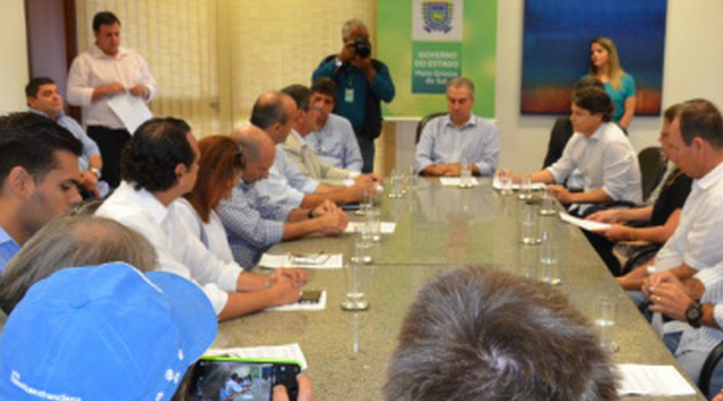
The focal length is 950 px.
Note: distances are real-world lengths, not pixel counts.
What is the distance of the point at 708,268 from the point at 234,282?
6.02ft

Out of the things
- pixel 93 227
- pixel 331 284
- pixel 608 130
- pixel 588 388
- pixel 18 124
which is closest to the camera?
pixel 588 388

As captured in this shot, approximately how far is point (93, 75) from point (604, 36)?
4254 mm

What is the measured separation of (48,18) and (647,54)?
5131mm

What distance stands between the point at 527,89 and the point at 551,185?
262 centimetres

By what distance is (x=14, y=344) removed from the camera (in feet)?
3.55

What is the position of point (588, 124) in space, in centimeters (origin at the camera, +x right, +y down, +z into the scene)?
(139, -46, 576)

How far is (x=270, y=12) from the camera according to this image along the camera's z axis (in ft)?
27.8

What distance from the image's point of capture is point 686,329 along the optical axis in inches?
129

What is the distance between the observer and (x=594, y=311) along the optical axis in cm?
269

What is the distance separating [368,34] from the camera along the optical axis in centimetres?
788

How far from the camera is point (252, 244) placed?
4.28m

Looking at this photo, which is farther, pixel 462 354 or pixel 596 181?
pixel 596 181

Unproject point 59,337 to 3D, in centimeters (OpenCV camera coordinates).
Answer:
(-32, 15, 105)

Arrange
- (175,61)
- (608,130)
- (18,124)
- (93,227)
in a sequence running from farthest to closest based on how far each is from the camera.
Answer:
1. (175,61)
2. (608,130)
3. (18,124)
4. (93,227)

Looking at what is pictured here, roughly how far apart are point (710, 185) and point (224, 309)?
2118 millimetres

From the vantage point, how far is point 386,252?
3787 mm

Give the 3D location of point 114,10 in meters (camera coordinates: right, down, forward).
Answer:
(-2.14, -1.65, 8.57)

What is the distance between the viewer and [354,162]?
6.49 meters

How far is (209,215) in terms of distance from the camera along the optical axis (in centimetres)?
364

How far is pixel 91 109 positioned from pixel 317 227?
3.88 m

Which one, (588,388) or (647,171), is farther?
(647,171)

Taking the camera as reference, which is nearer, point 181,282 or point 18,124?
point 181,282
